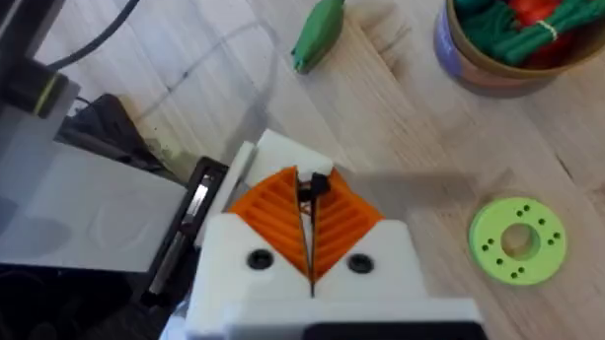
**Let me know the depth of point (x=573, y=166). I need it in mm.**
374 mm or so.

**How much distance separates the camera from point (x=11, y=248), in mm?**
158 mm.

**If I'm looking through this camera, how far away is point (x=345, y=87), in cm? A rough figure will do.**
The depth is 41 cm.

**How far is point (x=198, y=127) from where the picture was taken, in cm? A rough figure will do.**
43 cm or so.

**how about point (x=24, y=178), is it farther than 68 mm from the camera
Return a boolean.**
true

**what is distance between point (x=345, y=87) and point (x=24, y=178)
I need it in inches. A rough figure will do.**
13 in

